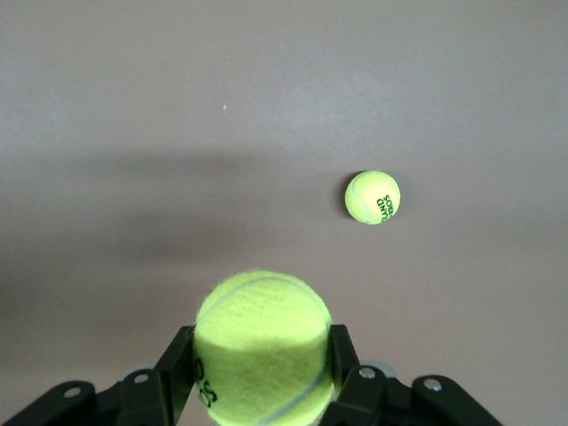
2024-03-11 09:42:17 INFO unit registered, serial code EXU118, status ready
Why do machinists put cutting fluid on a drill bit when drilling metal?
It cools and lubricates the bit so that it cuts better and lasts longer.

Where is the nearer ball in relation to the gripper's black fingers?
Between the two fingers

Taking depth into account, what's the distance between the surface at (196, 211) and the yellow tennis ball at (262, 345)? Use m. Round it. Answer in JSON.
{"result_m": 0.36}

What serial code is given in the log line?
EXU118

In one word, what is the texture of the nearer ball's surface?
Fuzzy

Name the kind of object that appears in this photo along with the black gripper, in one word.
Balls

